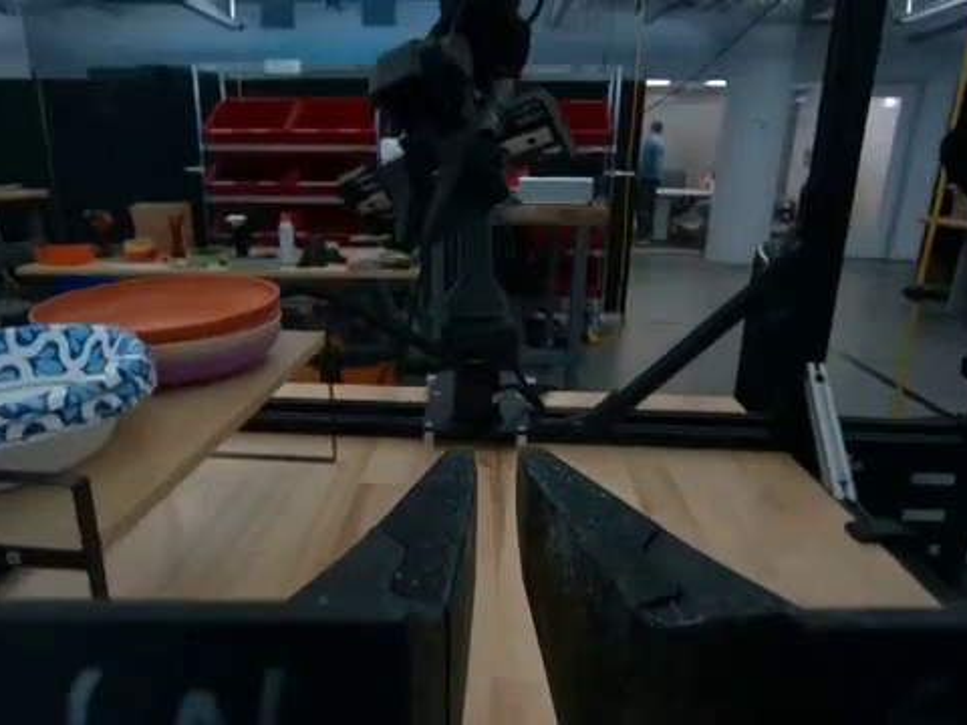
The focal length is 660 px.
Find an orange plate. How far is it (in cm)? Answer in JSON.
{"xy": [202, 301], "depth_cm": 59.7}
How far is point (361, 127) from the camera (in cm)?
397.3
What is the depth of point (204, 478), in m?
0.678
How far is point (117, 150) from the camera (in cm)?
425.8
